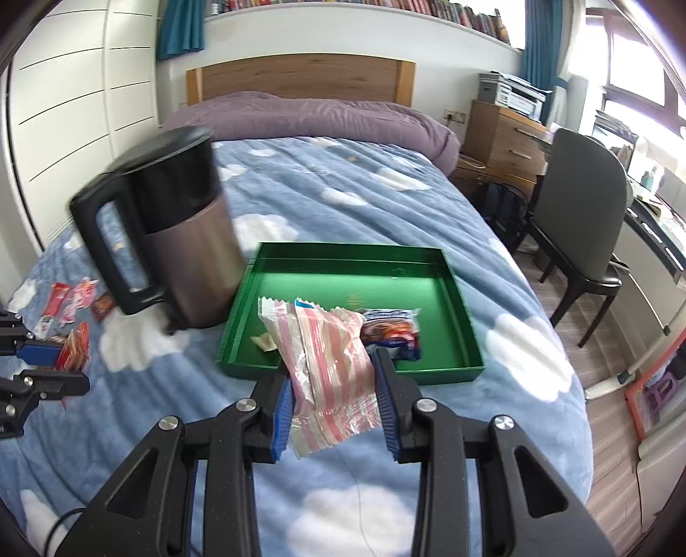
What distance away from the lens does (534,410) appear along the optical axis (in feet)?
0.749

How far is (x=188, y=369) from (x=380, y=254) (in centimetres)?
32.1

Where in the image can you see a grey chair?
(579, 214)

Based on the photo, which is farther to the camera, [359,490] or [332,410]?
[359,490]

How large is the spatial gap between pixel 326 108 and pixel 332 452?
1288mm

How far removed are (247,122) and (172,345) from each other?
44.45 inches

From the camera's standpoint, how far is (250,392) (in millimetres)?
258

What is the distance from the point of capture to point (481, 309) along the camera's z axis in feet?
1.139

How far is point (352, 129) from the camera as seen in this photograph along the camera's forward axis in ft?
3.298

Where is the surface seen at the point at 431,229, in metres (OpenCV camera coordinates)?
(0.195, -0.117, 0.499)

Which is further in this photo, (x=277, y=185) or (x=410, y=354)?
(x=277, y=185)

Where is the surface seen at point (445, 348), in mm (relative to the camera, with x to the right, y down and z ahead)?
(139, 77, 307)

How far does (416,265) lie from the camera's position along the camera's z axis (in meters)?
0.418

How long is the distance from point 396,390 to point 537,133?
1885 mm

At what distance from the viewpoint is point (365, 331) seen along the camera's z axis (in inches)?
10.87

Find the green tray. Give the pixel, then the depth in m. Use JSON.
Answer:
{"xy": [343, 279], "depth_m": 0.395}

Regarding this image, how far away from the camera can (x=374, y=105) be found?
113.6 centimetres

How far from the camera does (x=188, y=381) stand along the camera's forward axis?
0.818 ft

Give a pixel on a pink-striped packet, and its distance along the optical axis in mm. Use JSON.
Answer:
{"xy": [329, 364], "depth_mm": 101}
